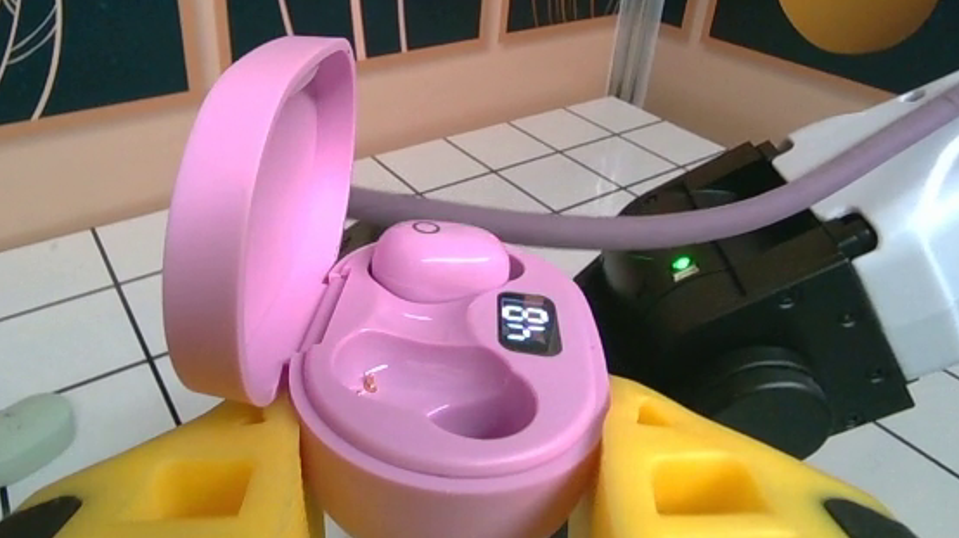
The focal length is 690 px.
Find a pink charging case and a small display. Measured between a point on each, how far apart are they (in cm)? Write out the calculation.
Pink charging case: pixel (438, 360), depth ~ 8.8 cm
Small display: pixel (527, 317), depth ~ 9.4 cm
Gap in the image plane ~ 1.3 cm
Depth gap = 9.4 - 8.8 = 0.6 cm
Straight-line distance = sqrt(gap in the image plane**2 + depth gap**2) = sqrt(1.3**2 + 0.6**2) = 1.4 cm
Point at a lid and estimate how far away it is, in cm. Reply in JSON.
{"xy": [262, 256], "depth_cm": 9.2}
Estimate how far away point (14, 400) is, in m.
0.452
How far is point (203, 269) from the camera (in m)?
0.064
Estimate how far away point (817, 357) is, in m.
0.174
